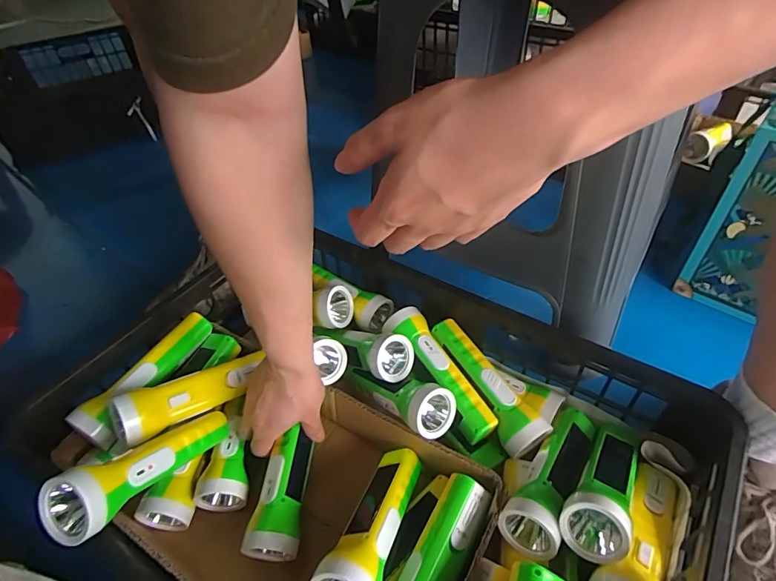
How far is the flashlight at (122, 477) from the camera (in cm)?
40.1
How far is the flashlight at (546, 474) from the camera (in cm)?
43.9
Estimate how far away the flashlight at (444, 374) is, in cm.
51.0
